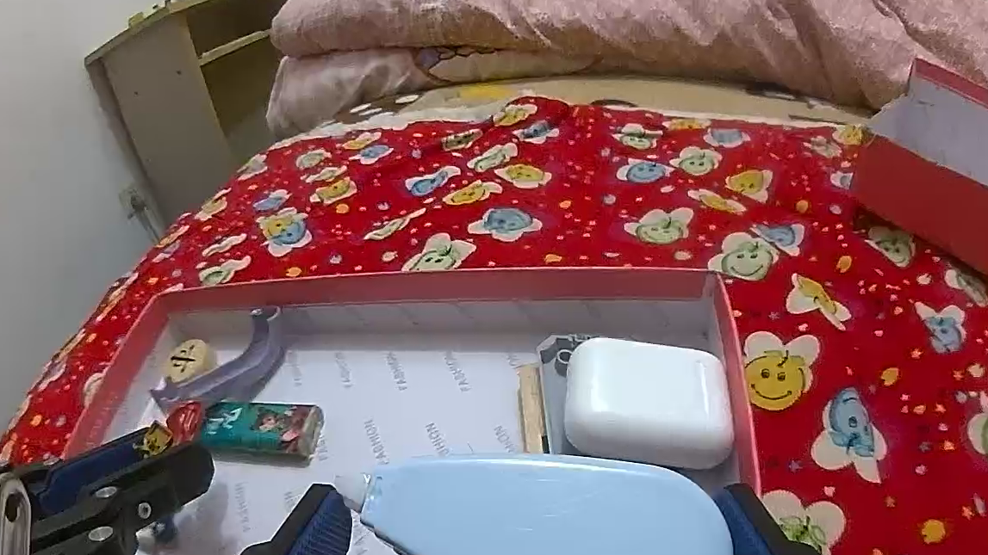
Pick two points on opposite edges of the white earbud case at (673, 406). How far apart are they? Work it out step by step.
Real size ≈ 5.3 cm
Opposite edges: (565, 393), (732, 414)
Size in pixels = sqrt((732 - 565)^2 + (414 - 393)^2) = 168 px
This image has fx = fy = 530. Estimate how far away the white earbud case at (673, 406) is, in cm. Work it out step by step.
Depth = focal length * real size / size in pixels = 530 * 5.3 / 168 = 16.7 cm
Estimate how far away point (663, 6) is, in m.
0.51
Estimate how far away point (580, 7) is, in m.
0.53
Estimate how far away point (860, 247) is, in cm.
25.4
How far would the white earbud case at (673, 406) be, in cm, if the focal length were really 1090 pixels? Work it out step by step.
Depth = focal length * real size / size in pixels = 1090 * 5.3 / 168 = 34.4 cm
